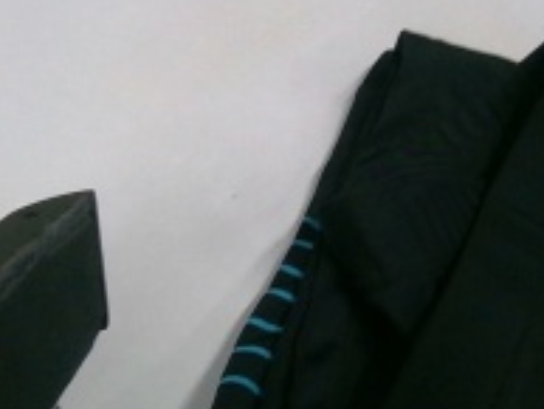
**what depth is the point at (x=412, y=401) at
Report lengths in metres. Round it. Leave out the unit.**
0.14

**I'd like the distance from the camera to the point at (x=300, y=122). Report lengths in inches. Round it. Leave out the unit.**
9

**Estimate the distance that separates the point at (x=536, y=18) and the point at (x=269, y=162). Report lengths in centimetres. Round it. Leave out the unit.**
17

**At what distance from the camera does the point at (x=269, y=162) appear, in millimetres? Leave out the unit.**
212

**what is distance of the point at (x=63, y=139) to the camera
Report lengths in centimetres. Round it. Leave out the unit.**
21

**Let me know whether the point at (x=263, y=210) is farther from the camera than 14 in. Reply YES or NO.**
NO

